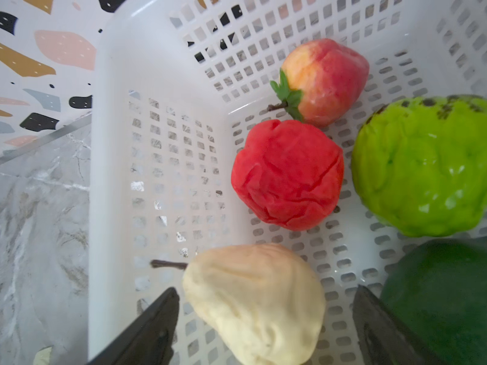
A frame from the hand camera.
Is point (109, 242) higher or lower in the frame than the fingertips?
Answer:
higher
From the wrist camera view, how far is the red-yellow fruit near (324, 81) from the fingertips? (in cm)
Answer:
12.8 centimetres
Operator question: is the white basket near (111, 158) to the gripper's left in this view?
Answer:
yes
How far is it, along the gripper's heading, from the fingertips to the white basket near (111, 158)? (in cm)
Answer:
4.8 centimetres
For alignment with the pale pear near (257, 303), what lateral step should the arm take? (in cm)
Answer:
0.4 centimetres left
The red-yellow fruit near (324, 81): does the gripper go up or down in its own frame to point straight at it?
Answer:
up
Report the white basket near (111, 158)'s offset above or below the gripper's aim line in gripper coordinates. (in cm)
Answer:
4.6 centimetres up
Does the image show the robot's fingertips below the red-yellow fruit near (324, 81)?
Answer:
yes
